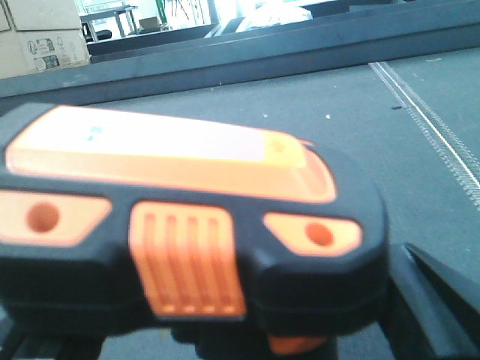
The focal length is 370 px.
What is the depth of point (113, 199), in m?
0.067
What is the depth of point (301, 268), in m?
0.063
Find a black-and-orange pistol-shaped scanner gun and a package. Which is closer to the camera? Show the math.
Black-and-orange pistol-shaped scanner gun: pixel (142, 220), depth: about 6.6 cm
Package: pixel (42, 39), depth: about 88.8 cm
Compare the depths: 6.6 < 88.8
Answer: black-and-orange pistol-shaped scanner gun
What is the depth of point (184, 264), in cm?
6.6
